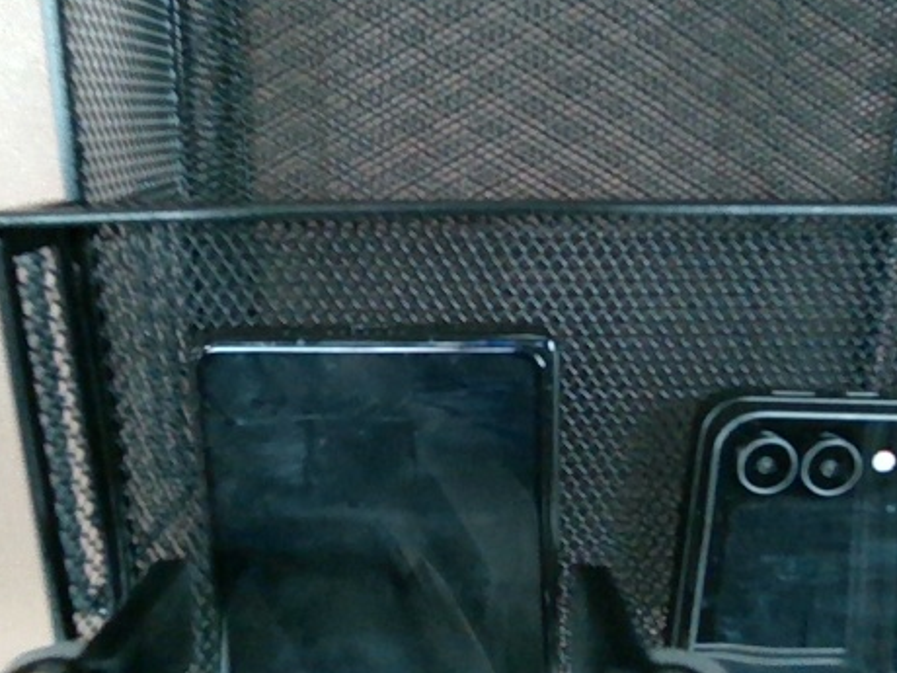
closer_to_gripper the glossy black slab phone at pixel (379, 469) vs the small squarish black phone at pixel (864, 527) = The glossy black slab phone
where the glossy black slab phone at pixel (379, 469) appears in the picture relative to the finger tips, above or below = Above
